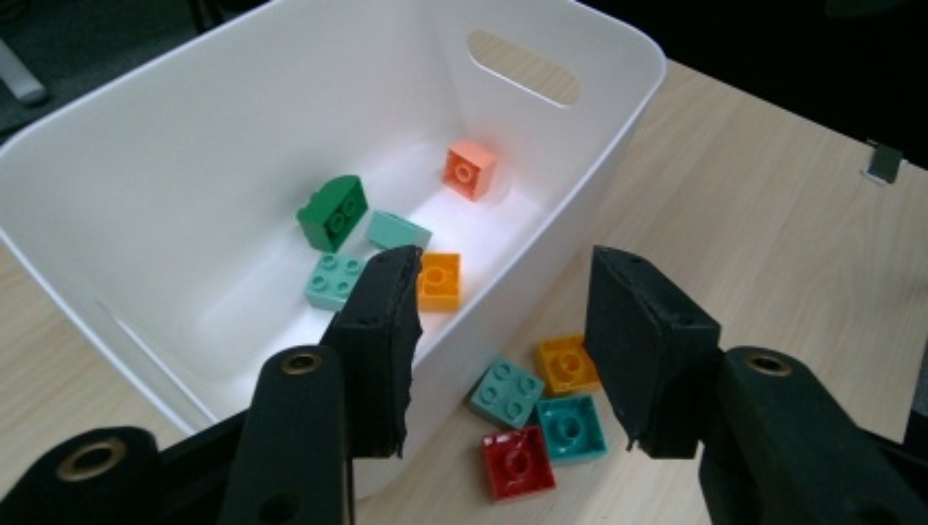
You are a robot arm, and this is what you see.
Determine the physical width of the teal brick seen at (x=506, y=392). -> Probably around 3.1cm.
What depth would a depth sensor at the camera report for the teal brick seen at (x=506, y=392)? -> Somewhere near 26.5cm.
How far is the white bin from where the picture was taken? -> I'd estimate 23.4cm.
